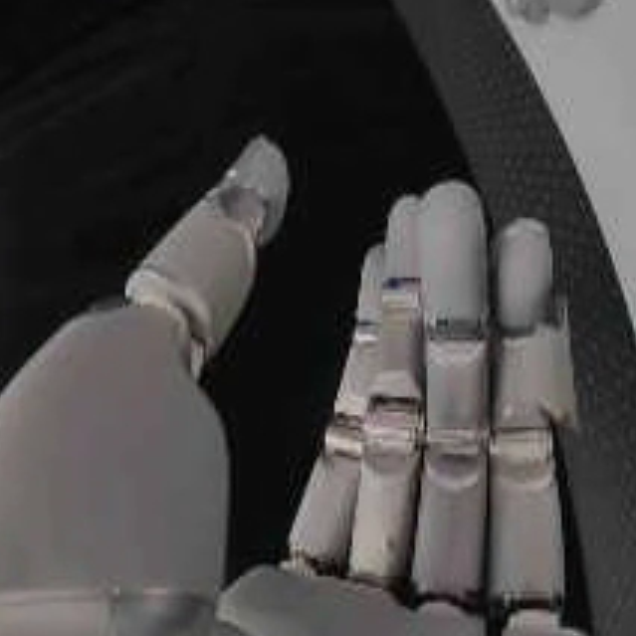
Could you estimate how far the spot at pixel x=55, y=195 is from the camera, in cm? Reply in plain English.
The range from the camera to the spot at pixel x=55, y=195 is 104.7 centimetres.

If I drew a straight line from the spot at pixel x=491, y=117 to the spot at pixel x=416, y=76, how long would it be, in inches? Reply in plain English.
Between the spot at pixel x=491, y=117 and the spot at pixel x=416, y=76, the distance is 29.0 inches.

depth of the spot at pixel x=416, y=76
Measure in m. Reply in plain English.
The estimated depth of the spot at pixel x=416, y=76 from the camera is 0.929 metres.

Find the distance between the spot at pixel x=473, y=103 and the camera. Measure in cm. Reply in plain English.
From where the picture was taken, the spot at pixel x=473, y=103 is about 31.3 centimetres away.

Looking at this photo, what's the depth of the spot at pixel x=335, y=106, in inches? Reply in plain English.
From the lens, the spot at pixel x=335, y=106 is about 37.0 inches away.

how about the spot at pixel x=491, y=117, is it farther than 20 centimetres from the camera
Yes

